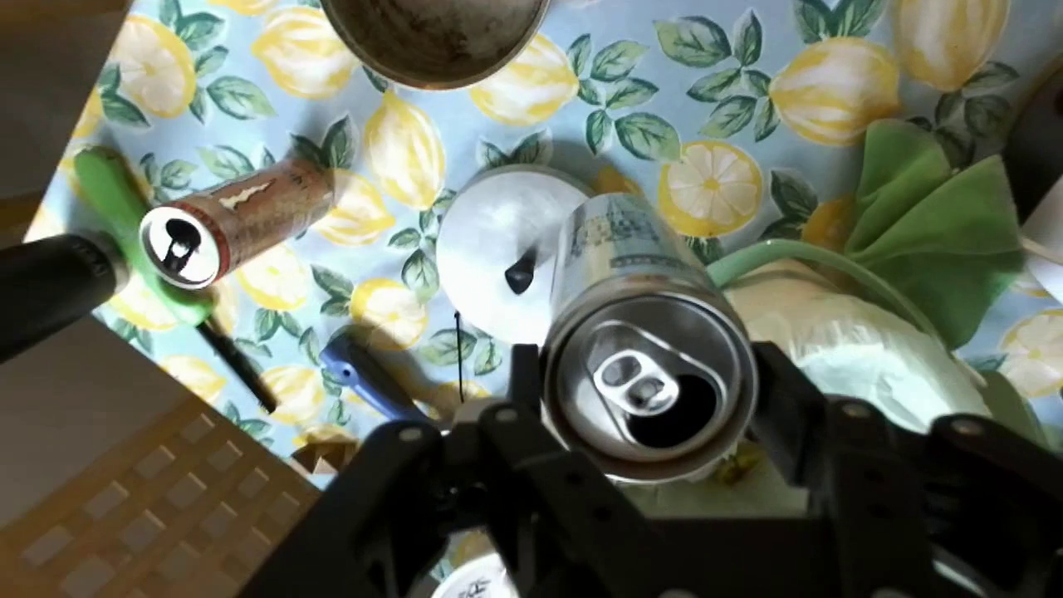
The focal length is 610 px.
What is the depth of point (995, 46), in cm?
38.7
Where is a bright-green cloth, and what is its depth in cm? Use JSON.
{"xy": [935, 229], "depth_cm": 39.6}
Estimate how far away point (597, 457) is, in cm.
15.9
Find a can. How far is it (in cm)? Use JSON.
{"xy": [651, 383], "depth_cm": 14.8}
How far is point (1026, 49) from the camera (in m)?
0.385
